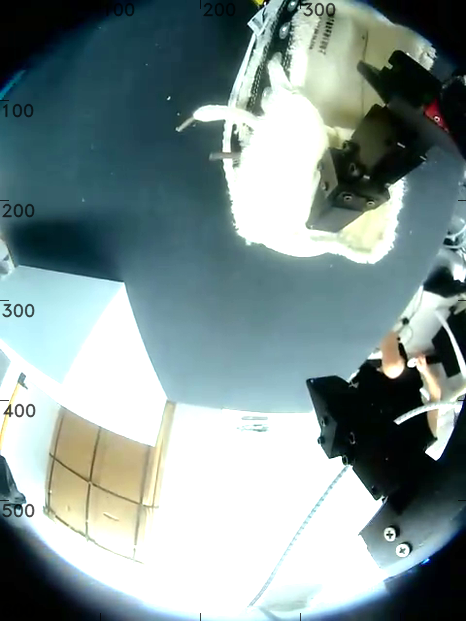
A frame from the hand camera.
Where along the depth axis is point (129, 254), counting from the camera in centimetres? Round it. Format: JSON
{"value_cm": 19}
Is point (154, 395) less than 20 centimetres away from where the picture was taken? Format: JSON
{"value": false}
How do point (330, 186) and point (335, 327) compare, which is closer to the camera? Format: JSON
{"value": "point (330, 186)"}
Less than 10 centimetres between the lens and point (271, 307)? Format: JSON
{"value": false}
